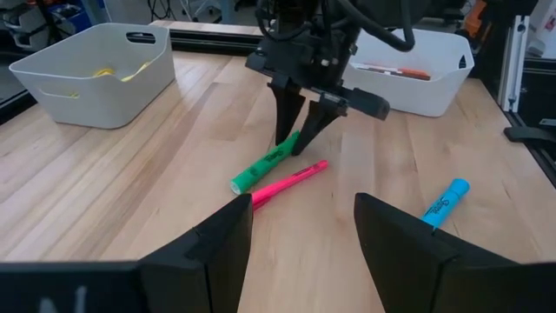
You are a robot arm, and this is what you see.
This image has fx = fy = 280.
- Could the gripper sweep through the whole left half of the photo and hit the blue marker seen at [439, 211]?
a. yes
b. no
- b
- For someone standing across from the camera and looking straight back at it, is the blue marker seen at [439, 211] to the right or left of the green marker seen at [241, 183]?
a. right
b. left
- b
